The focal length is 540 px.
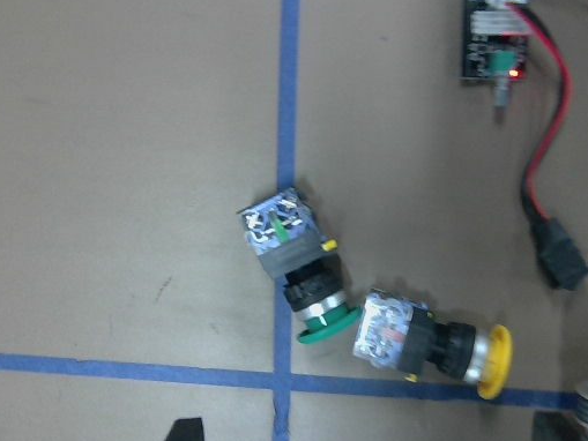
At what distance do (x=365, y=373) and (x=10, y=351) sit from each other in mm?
210

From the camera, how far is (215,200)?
1.004 ft

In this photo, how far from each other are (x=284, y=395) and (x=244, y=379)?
0.03m

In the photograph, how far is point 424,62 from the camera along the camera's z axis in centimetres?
28.9

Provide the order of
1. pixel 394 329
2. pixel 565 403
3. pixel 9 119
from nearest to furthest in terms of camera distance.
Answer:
pixel 394 329 < pixel 565 403 < pixel 9 119

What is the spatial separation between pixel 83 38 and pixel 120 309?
15.5cm

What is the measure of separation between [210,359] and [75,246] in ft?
0.33

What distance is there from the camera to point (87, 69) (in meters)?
0.31

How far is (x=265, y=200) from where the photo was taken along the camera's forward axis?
0.28 meters

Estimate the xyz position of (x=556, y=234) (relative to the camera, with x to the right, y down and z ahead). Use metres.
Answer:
(0.139, 0.008, 0.277)

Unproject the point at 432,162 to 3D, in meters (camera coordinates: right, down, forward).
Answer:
(0.076, -0.032, 0.292)

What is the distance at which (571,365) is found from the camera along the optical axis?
290 mm

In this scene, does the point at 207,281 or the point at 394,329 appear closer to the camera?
the point at 394,329

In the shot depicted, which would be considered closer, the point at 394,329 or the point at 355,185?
the point at 394,329

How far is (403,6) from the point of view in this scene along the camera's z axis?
0.948ft

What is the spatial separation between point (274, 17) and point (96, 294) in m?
0.19

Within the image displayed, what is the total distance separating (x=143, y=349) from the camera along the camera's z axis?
1.035 feet

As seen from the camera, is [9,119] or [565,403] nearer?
[565,403]

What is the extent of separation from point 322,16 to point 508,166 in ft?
0.43

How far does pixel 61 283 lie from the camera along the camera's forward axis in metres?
0.32

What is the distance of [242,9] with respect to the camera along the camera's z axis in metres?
0.30

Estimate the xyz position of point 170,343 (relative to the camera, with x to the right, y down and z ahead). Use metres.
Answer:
(-0.072, 0.072, 0.314)

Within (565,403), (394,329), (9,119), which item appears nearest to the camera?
(394,329)
